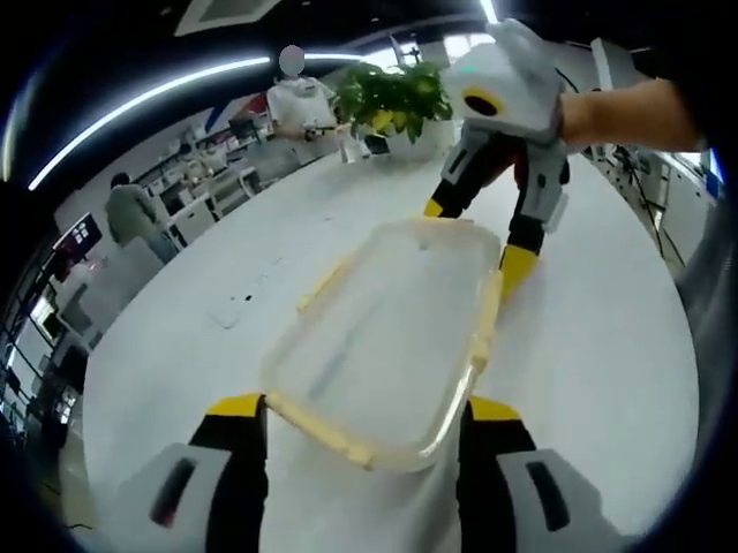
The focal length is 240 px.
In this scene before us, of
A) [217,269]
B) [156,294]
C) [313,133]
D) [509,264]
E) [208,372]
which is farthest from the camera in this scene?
[313,133]

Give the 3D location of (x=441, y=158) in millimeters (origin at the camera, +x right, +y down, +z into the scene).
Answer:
(214, -354, 582)

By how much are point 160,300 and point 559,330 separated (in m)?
0.71

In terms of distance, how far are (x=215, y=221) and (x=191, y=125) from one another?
3.73m

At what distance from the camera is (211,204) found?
2244 mm

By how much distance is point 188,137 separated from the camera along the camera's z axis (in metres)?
3.50

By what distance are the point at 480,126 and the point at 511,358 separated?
18.5 cm

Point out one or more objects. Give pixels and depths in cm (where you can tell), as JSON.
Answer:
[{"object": "potted plant", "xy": [391, 98], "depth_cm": 44.7}, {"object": "container", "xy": [388, 340]}]

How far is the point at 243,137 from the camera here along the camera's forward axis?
3.30 meters

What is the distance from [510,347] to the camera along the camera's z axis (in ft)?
0.54

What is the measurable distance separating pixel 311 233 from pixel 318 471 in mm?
360

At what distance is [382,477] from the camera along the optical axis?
121mm

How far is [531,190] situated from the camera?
127 mm

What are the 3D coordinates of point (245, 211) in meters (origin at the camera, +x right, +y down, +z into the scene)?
(-0.401, -0.253, 0.726)

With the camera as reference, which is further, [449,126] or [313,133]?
[313,133]

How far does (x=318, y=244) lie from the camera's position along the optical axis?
1.212 ft

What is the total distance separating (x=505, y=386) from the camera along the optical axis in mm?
144

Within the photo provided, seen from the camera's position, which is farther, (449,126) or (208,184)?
(208,184)
